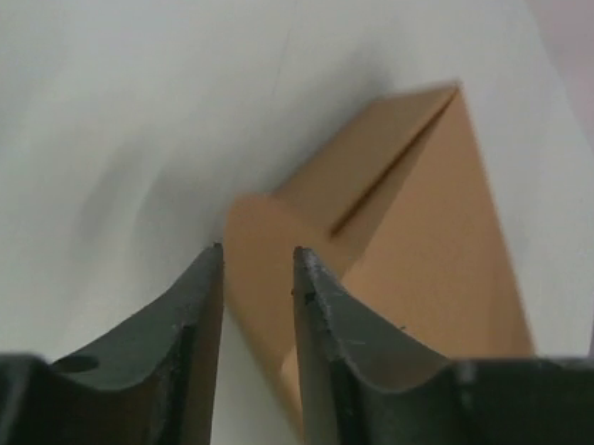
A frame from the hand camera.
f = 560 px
In camera coordinates, the point at [483, 2] has a depth of 51.5 cm.
The camera sees the point at [31, 313] at a depth of 21.0 cm.
distance from the point at [346, 428] to the point at [222, 415] is roughly 22.8 cm
The estimated depth of the point at [346, 428] from the camera is 7.0 cm.
